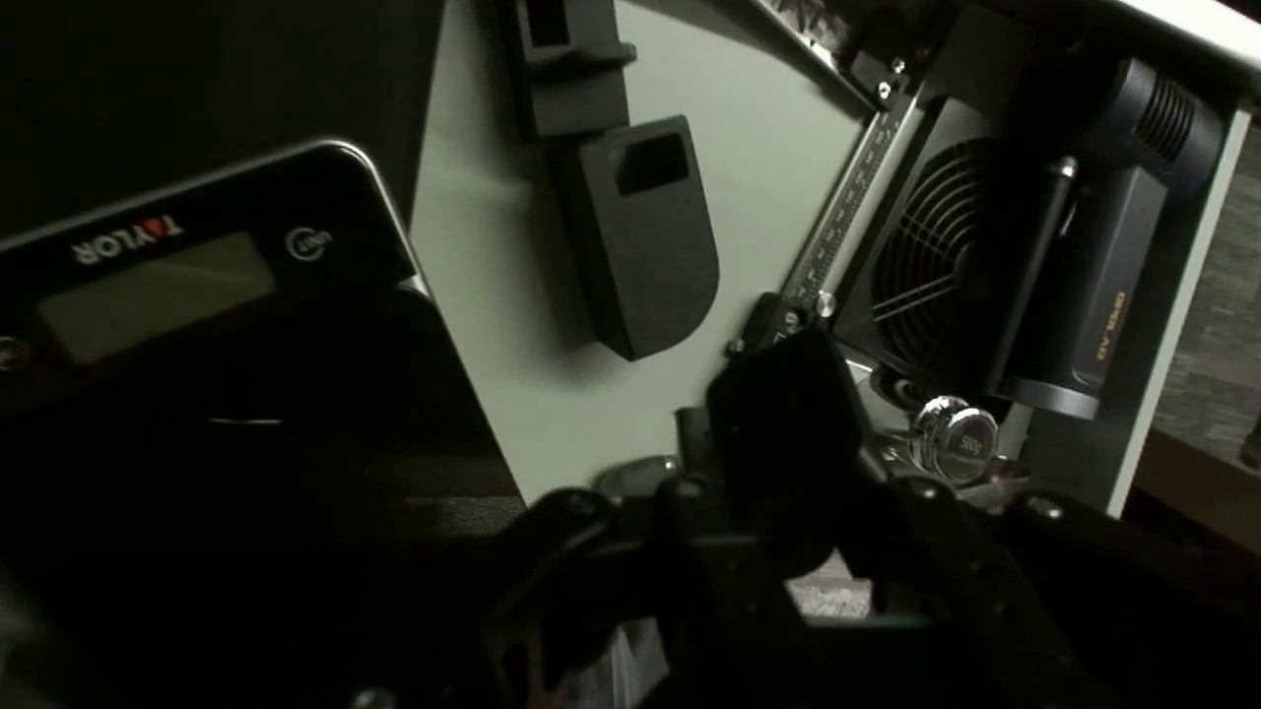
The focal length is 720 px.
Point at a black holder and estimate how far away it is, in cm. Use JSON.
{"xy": [628, 173], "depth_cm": 25.9}
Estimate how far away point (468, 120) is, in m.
0.276
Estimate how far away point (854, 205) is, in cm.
33.5
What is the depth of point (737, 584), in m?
0.094
